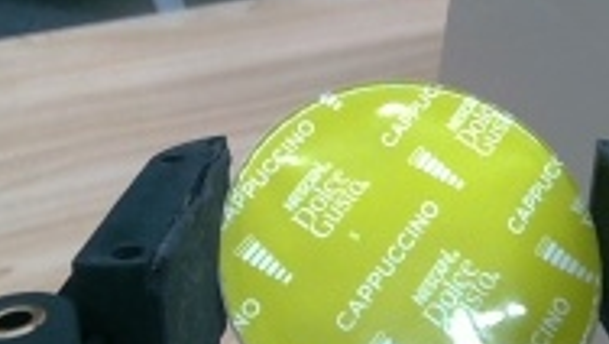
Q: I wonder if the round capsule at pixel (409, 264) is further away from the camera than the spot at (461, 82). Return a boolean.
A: false
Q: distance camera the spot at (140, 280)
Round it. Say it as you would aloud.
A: seven centimetres
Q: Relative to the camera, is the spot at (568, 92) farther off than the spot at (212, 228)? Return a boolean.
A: true
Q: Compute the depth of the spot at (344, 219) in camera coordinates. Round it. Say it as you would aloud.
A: eight centimetres
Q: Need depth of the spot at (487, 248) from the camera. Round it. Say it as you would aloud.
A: eight centimetres
